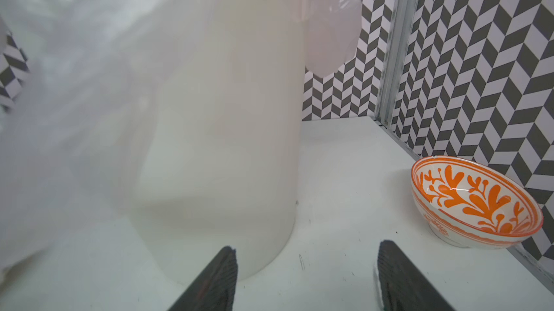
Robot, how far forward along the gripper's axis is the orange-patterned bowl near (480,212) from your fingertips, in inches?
approx. 5.5 in
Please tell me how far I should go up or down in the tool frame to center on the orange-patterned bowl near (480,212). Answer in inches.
4.6 in down
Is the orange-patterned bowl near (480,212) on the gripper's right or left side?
right
